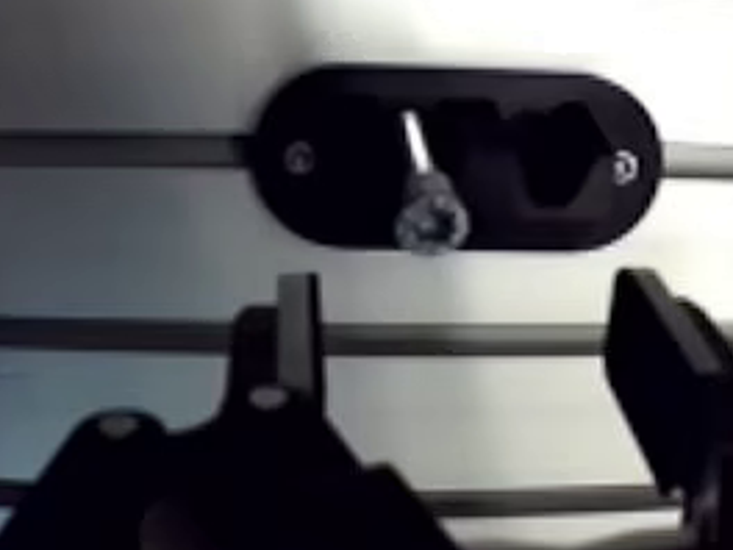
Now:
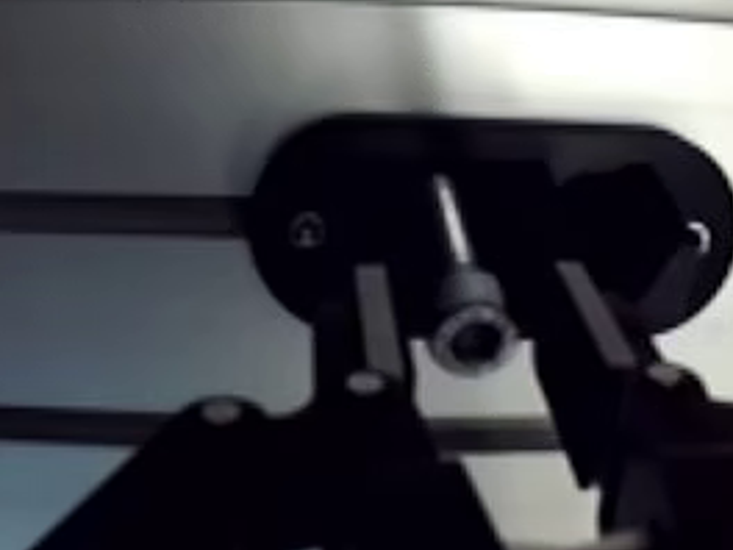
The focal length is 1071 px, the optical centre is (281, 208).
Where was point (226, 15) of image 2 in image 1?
out of view
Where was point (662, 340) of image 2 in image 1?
[605, 258]
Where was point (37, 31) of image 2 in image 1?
out of view
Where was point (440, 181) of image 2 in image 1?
[407, 117]
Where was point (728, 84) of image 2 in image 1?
[653, 40]
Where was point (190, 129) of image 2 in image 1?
[206, 78]
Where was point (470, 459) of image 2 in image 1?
[444, 363]
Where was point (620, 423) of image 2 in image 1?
on the gripper
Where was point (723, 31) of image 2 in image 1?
out of view
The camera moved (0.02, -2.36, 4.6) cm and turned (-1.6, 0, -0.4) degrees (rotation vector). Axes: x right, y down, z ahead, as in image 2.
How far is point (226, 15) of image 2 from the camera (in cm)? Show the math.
Match in image 1: out of view, so can't triangulate
Depth by eye ≈ 21.1 cm
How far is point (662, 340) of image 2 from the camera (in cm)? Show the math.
Match in image 1: (605, 258)
Lens distortion: too large to triangulate
Depth by eye ≈ 22.9 cm
